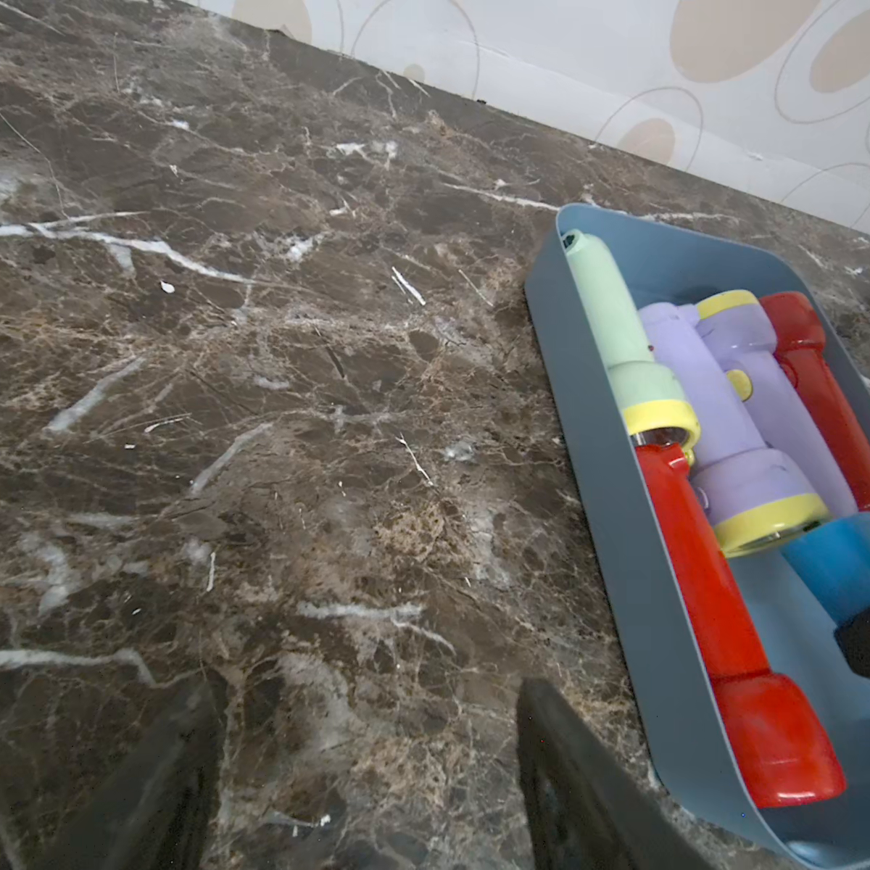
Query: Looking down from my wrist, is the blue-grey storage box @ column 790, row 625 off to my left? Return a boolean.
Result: false
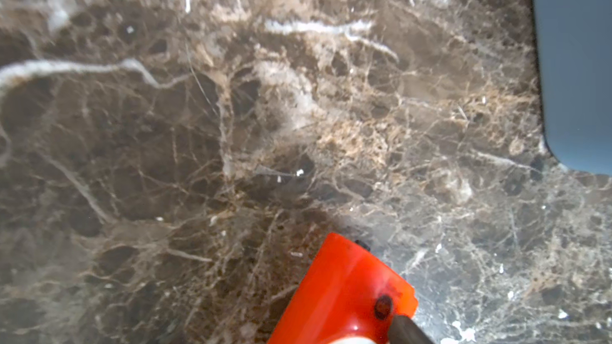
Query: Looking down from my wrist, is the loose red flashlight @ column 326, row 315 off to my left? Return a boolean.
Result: false
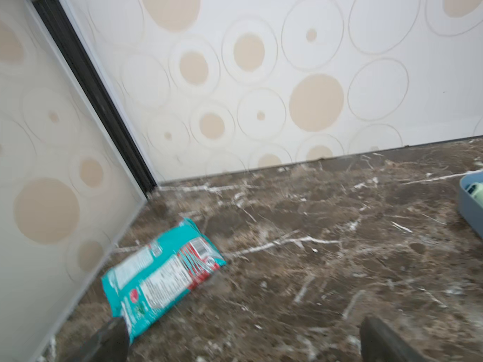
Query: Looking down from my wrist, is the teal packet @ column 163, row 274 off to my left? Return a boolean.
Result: true
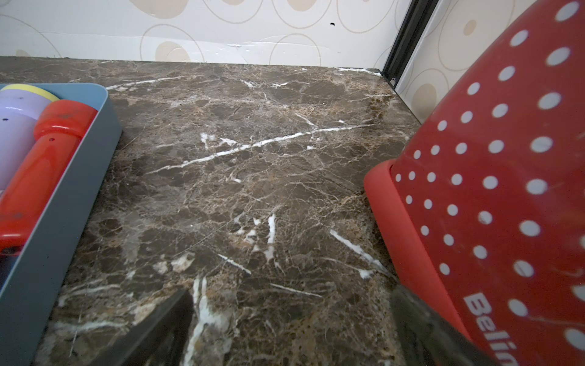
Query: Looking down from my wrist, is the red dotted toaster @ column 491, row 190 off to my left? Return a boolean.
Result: false
